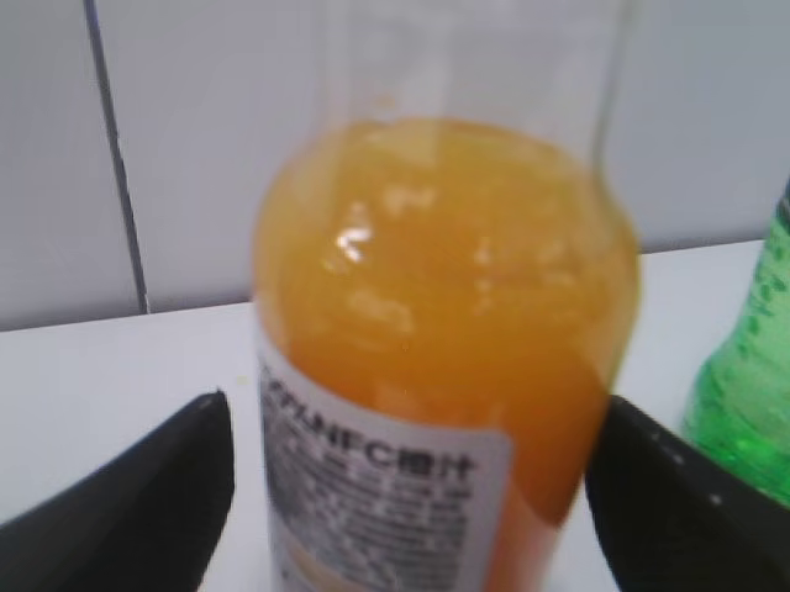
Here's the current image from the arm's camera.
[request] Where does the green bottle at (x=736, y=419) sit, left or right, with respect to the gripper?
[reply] right
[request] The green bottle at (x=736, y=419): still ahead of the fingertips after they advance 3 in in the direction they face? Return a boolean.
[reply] False
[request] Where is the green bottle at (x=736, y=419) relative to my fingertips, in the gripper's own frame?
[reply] Right 3.8 in, then down 1.2 in, then forward 2.1 in
